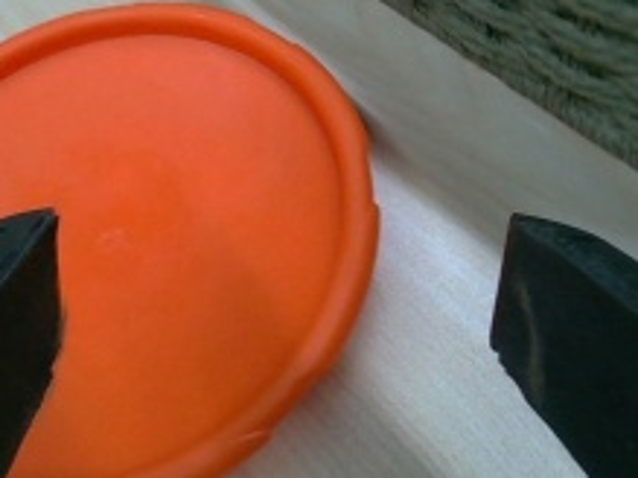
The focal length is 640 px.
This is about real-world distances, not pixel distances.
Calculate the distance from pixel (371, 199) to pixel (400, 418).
2.0 inches

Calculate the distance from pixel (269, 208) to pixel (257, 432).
2.3 inches

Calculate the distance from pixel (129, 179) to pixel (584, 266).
5.1 inches

